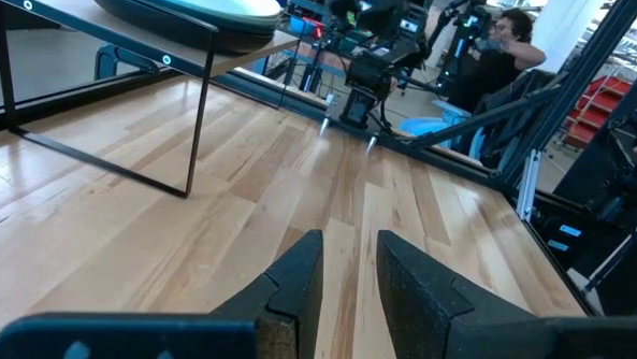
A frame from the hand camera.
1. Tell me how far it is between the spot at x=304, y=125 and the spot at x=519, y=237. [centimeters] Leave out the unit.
44.5
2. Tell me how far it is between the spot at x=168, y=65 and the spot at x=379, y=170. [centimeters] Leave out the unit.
41.8
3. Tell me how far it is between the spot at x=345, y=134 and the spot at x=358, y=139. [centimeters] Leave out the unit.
3.0
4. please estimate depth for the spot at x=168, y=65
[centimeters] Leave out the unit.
31.0
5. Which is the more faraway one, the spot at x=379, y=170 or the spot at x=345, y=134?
spot at x=345, y=134
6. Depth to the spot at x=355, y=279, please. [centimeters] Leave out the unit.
35.8
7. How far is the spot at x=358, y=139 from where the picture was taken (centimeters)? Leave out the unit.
74.8
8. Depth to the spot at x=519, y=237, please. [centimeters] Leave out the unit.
59.1
